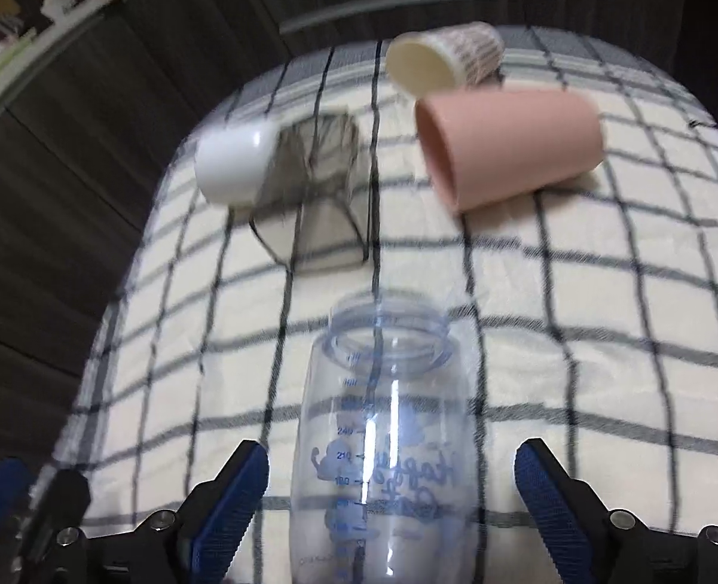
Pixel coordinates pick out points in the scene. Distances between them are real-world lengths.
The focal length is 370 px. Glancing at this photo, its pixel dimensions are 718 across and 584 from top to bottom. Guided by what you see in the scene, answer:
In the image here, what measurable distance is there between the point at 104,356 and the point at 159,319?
0.081 m

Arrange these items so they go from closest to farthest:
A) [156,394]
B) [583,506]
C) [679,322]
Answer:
[583,506]
[679,322]
[156,394]

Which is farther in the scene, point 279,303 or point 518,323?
point 279,303

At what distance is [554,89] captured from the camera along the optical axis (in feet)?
0.591

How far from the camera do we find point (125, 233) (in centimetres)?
80.2

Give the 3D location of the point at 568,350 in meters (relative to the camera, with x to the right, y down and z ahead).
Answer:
(0.106, 0.027, 0.165)

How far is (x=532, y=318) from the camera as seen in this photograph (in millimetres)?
179

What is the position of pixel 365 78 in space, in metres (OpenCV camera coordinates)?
(0.002, -0.231, 0.349)

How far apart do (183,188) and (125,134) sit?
0.681 metres

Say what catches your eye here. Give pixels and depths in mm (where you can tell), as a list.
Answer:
- white cup (234, 160): 240 mm
- cream patterned cup (446, 58): 229 mm
- clear plastic bottle-cup (386, 462)
- grey mesh holder (320, 186)
- pink cup (512, 145): 175 mm
- checked cloth (655, 366): 144 mm

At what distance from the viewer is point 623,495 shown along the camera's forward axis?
4.76 inches

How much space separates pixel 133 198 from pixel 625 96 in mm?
1018

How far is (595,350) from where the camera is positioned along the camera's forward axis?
0.160 m

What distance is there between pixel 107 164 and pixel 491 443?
38.92 inches

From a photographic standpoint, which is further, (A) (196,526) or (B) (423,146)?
(B) (423,146)

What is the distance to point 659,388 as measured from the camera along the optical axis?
138 mm

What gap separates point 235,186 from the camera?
0.252 metres

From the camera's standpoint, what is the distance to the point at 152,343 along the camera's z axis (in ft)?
0.851
